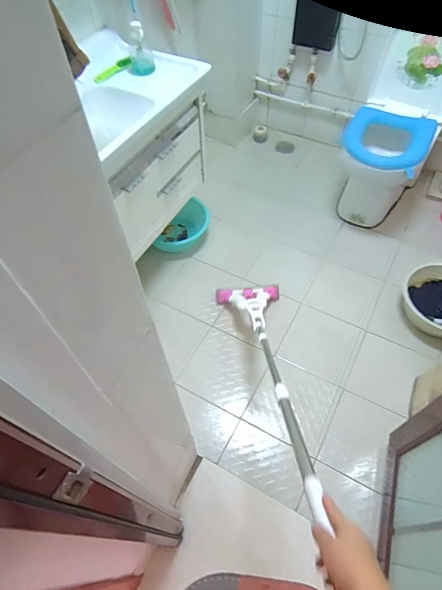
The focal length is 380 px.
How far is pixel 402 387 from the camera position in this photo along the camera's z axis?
4.533 feet

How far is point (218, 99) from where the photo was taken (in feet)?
6.847

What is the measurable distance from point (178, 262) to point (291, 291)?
528mm

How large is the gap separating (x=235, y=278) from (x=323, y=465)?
32.94 inches

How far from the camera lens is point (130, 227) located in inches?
50.29

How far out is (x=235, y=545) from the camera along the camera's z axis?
1098 mm

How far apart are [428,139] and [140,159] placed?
1.188 m

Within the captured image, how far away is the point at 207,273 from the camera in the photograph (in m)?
1.722

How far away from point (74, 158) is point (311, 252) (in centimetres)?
157.7

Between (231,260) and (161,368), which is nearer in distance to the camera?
(161,368)

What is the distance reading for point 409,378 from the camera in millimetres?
1391

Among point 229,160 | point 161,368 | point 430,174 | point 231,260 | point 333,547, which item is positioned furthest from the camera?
point 229,160

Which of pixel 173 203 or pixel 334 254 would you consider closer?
pixel 173 203

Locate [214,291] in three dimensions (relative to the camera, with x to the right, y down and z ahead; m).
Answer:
(-0.029, -0.015, 1.677)

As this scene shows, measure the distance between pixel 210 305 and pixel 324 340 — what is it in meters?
0.493

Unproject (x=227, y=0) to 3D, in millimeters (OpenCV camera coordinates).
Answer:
(28, -1368, 1749)

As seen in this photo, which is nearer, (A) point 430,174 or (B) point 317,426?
(B) point 317,426

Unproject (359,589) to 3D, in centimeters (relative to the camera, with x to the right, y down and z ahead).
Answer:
(14.9, 31.8, 40.6)

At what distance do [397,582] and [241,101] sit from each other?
7.176ft

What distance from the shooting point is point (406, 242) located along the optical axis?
176.1 centimetres

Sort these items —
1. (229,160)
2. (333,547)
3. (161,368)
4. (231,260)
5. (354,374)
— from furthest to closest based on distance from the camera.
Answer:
(229,160) → (231,260) → (354,374) → (161,368) → (333,547)

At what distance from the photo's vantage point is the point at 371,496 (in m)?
1.222

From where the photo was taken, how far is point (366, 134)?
1.644 metres
